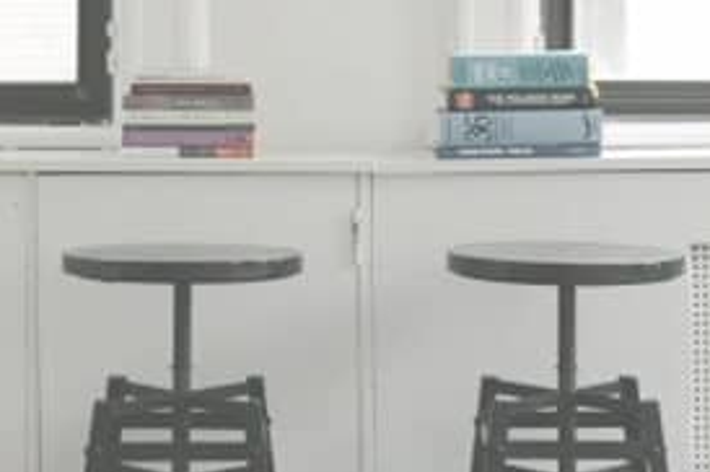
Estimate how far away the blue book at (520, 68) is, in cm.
334.6
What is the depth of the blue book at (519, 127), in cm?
330.5
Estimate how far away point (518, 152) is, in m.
3.29
